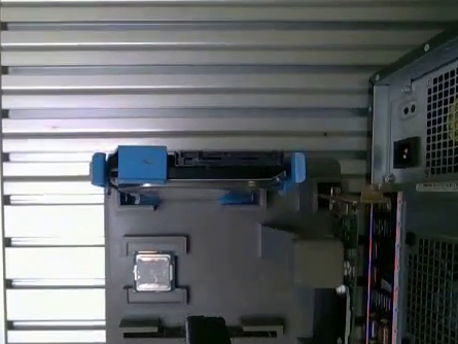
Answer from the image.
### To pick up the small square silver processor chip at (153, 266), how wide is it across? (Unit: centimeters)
About 3.5 cm.

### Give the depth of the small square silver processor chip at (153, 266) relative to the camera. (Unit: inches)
About 14.2 in.

